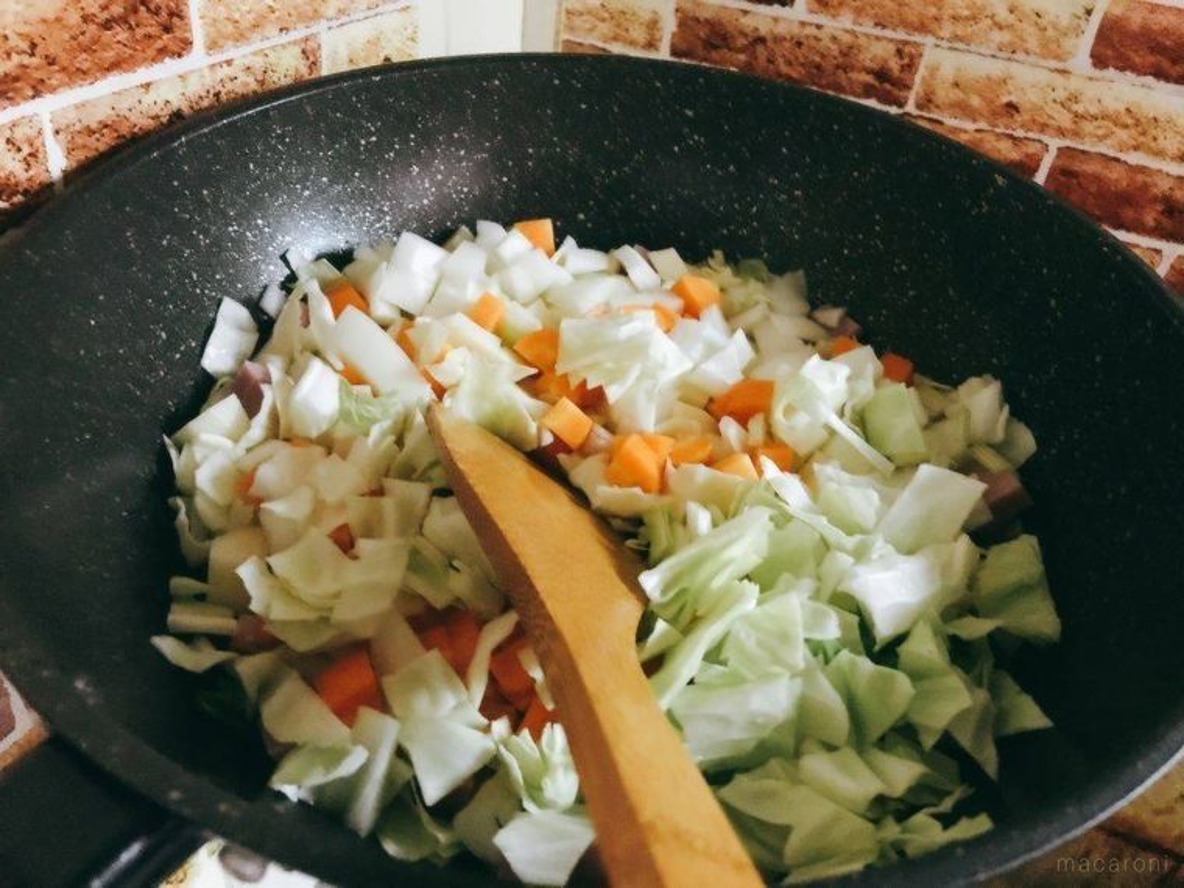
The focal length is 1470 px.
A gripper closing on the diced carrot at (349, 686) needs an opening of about 15 millimetres.
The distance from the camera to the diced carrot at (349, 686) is 294 millimetres.
